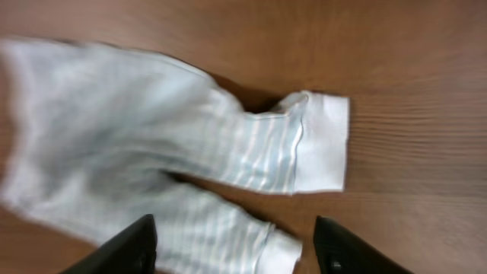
Is 'go left' good advice for getting the gripper to the white cuff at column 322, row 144, judging by the camera view?
No
If the white cuff were removed, would the number of items to the left of the gripper, from the camera's view, go down?
No
